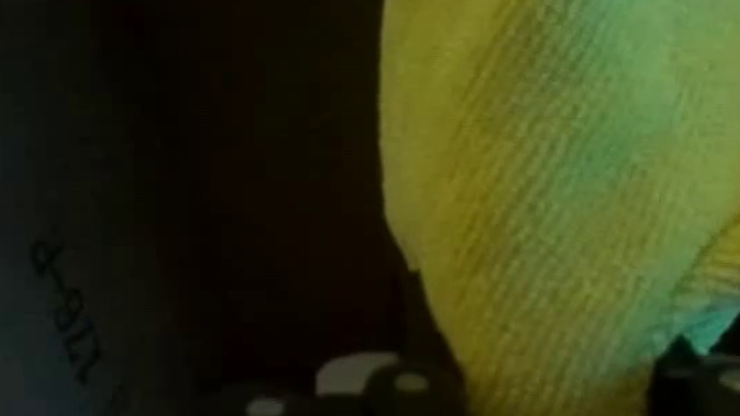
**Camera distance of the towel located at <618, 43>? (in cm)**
13.7

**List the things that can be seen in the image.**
There is a ribbed yellow-green fabric, a dark grey surface at the left with handwritten-looking characters on it, and some dark parts with pale round spots along the bottom edge.

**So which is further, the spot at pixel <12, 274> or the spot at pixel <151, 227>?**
spot at pixel <151, 227>

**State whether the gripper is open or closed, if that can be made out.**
It can't be made out, because the view is too dark and close to show the state of the gripper clearly.

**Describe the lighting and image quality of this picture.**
The picture is dim and somewhat blurry, with the left side in deep shadow and the right side better lit with a greenish tint.

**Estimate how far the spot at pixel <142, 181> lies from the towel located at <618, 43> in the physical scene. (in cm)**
40.8

